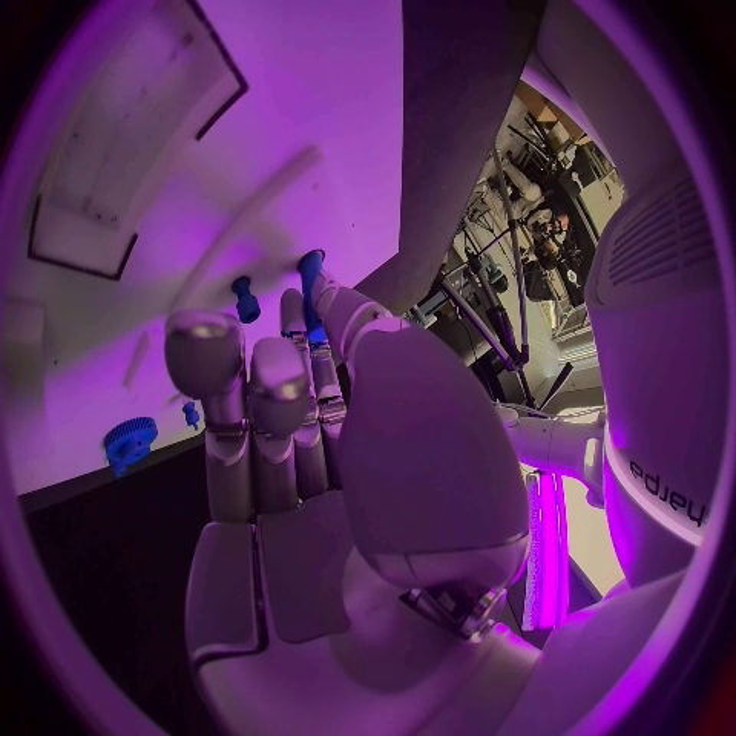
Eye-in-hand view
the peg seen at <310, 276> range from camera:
124 millimeters
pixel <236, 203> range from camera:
71 millimeters
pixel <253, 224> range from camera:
83 millimeters
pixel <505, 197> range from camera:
478 millimeters
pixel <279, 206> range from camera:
86 millimeters
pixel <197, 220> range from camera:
63 millimeters
